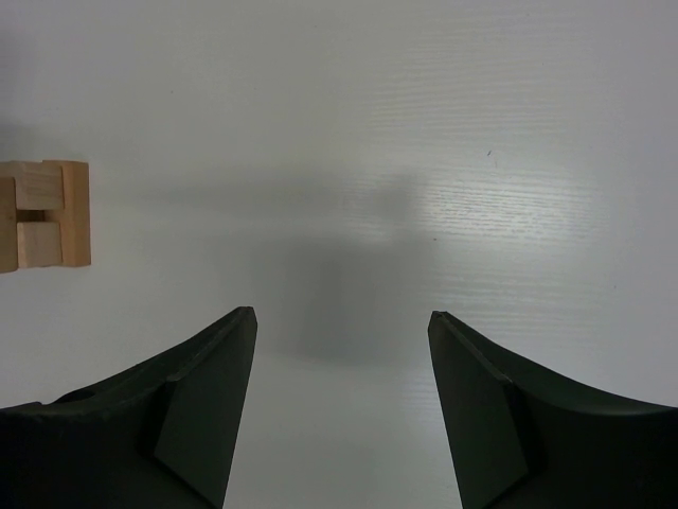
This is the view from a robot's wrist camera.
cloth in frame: no
pixel (509,485) distance to camera (cm): 7.7
pixel (198,365) observed depth (cm): 9.2
camera depth of the tower (cm): 28.6
